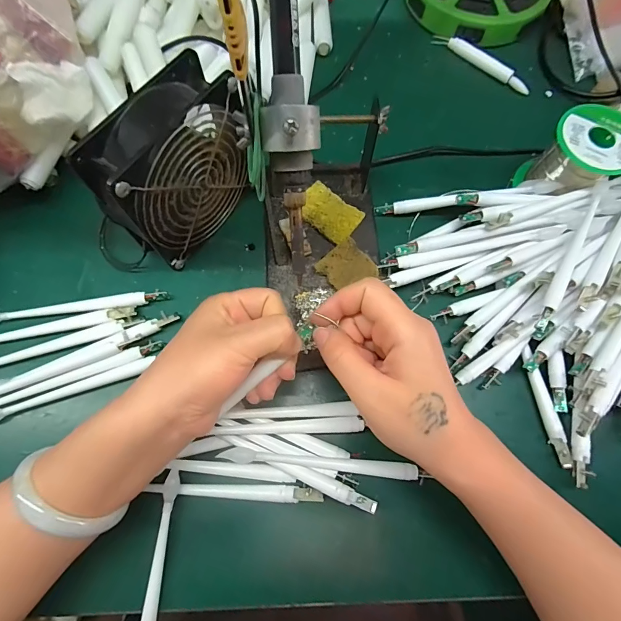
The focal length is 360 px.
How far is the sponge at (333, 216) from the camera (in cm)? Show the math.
Endpoints: (305, 190), (358, 227)
Physical size ≈ 5.7 cm
Apparent size = √((358 - 305)² + (227 - 190)²) = 65 px
Distance from the camera = focal length × physical size / apparent size = 360 × 5.7 / 65 = 31.6 cm
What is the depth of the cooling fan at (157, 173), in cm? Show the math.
Endpoints: (100, 208), (231, 77)
Physical size ≈ 14.5 cm
Apparent size = √((231 - 100)² + (208 - 77)²) = 185 px
Distance from the camera = focal length × physical size / apparent size = 360 × 14.5 / 185 = 28.2 cm
